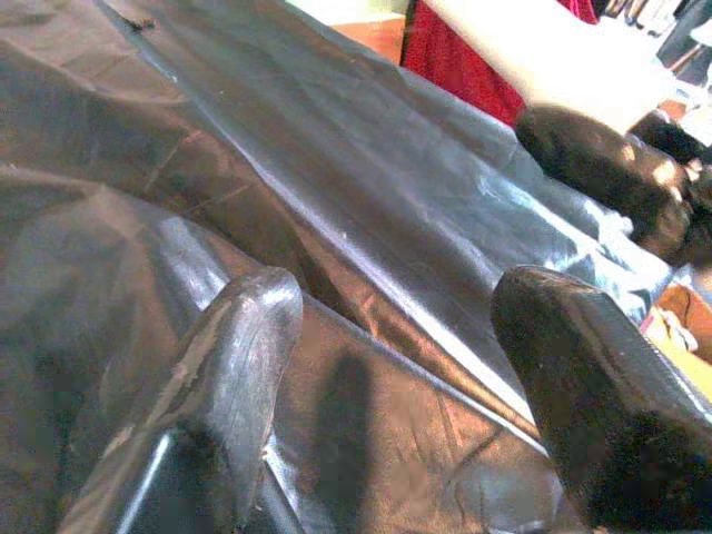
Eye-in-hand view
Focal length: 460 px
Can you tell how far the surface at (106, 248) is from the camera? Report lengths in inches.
5.7 in.
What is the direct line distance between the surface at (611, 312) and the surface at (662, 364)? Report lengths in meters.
0.011 m.
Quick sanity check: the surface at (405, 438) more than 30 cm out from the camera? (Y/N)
N.
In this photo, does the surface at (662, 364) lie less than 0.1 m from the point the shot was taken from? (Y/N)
Y.
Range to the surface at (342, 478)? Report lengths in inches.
5.1 in.
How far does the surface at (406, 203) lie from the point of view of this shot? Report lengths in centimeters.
23.6 cm.
